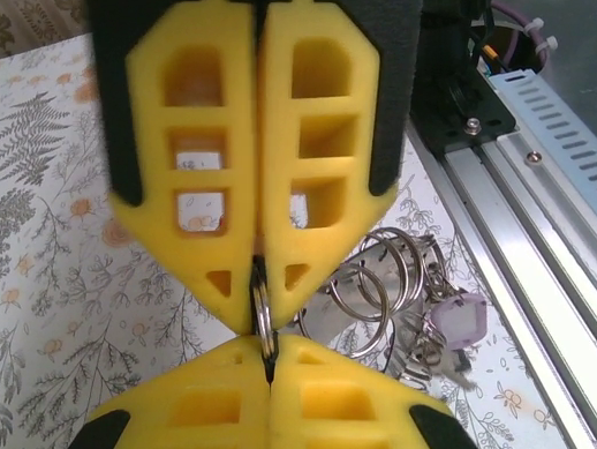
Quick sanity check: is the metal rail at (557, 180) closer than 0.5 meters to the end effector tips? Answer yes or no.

Yes

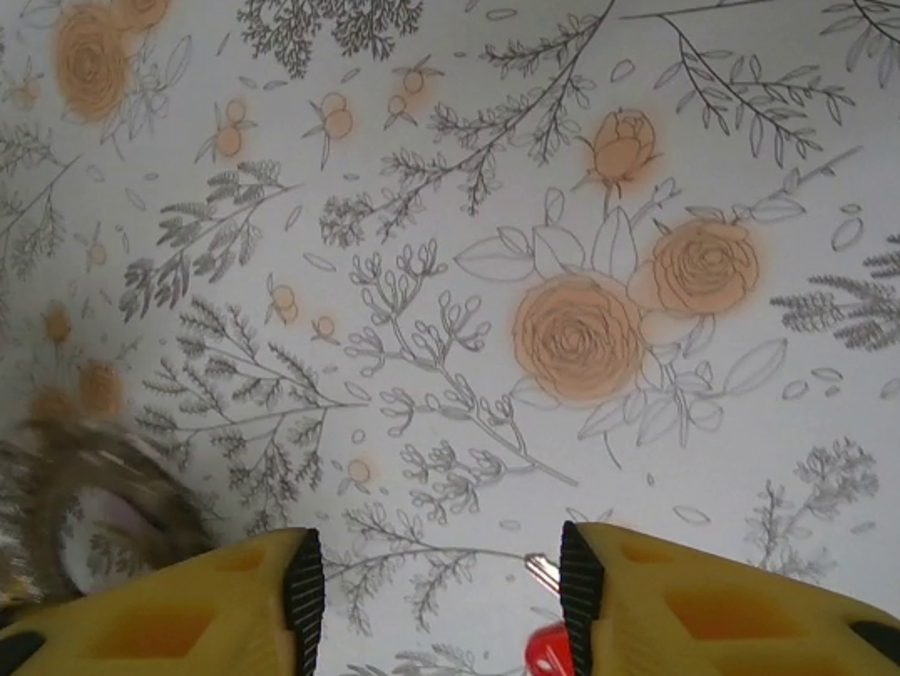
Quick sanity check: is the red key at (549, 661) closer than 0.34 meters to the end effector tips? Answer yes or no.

Yes

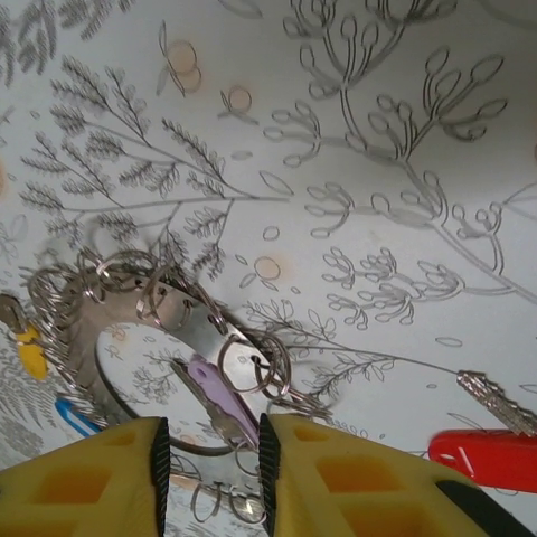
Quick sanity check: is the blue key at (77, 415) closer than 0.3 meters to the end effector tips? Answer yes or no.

Yes

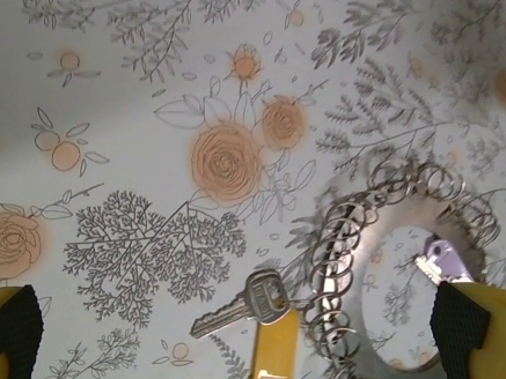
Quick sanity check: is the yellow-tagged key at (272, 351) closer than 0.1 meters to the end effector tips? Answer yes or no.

No

